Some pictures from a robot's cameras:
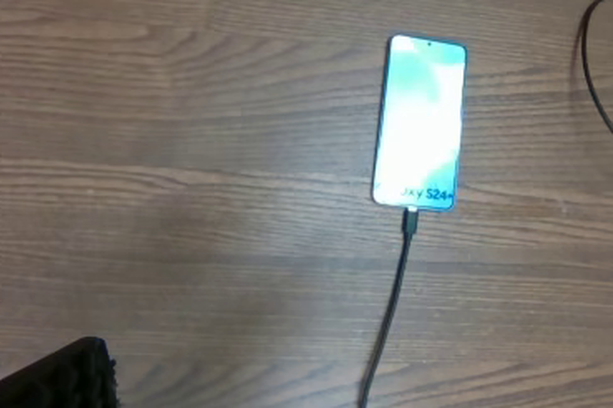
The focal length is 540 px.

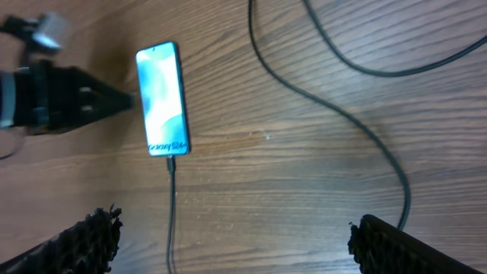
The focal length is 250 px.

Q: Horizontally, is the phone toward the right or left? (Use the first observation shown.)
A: Right.
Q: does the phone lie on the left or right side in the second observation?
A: Left.
